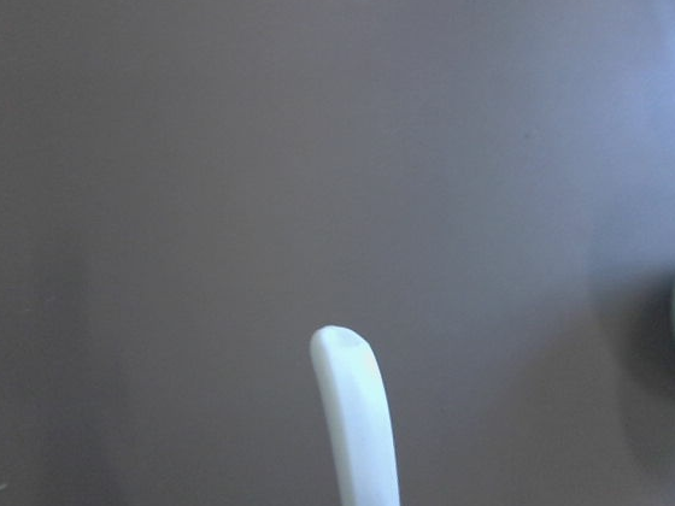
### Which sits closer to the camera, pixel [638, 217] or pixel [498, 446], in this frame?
pixel [498, 446]

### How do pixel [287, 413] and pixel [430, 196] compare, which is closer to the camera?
pixel [287, 413]

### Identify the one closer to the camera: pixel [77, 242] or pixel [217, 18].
pixel [77, 242]

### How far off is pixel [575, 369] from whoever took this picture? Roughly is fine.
0.34 metres

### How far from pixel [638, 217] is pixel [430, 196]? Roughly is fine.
0.16 metres

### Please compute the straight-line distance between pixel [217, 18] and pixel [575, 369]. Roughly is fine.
0.30 metres

